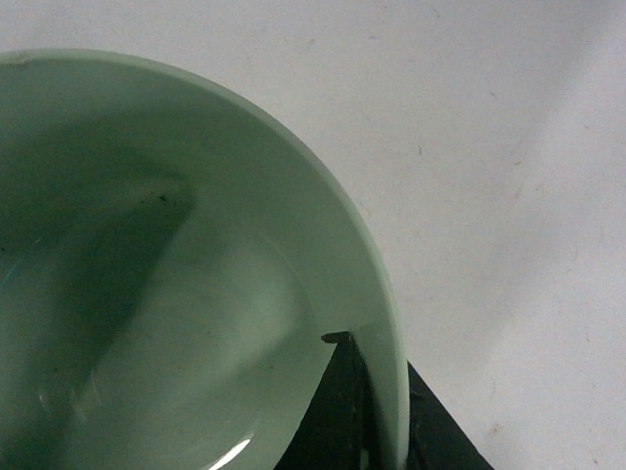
Q: Find the distance between point column 278, row 6 and the camera. Give it in centimetres. Digits only.
A: 12.9
Q: need distance point column 623, row 380 to the bowl at column 146, row 304
Give it in centimetres. Digits only.
A: 13.6
Q: Range to the bowl at column 146, row 304? Give it in centimetres. Digits only.
A: 11.7
